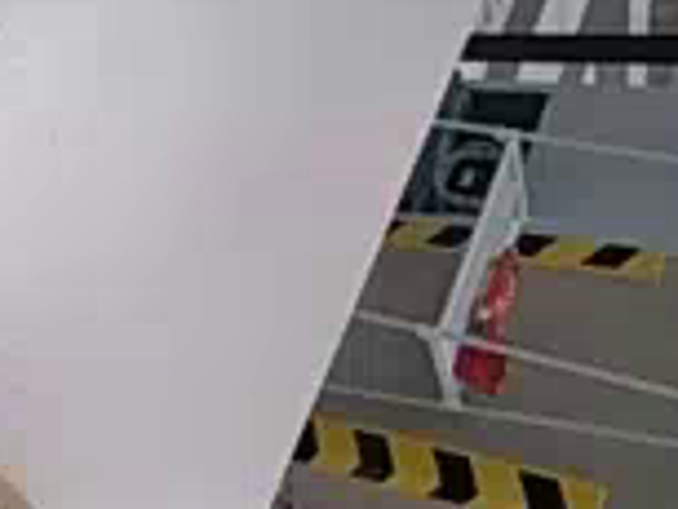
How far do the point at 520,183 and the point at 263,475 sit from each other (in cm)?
194.3

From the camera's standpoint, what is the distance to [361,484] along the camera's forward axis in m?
2.352

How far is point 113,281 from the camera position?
14.39 inches

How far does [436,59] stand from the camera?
0.642m

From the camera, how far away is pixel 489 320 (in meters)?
2.169

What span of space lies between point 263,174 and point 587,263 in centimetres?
209.2

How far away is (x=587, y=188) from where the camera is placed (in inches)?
101.38

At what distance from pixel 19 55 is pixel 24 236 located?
2.35 inches

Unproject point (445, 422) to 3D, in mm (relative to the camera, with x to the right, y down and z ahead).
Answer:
(231, 385, 2254)

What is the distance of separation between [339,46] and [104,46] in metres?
0.193

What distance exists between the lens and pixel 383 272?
8.461ft

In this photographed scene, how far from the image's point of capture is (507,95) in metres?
2.895

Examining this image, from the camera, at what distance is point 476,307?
215.6 cm

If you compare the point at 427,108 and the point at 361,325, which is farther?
the point at 361,325

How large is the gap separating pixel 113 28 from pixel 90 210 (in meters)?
0.066

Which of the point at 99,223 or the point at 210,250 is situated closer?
the point at 99,223

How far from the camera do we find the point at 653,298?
2.369 metres

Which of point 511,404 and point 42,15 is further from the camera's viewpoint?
point 511,404

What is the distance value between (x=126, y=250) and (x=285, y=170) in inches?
5.10

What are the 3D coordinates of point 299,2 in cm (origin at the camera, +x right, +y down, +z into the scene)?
(-2.1, -11.8, 47.2)

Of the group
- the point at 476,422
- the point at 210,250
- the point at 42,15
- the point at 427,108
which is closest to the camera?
the point at 42,15

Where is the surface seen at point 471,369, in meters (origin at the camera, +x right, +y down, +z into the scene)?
(0.270, 0.248, 2.130)

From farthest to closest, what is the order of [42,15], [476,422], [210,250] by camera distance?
[476,422] > [210,250] > [42,15]
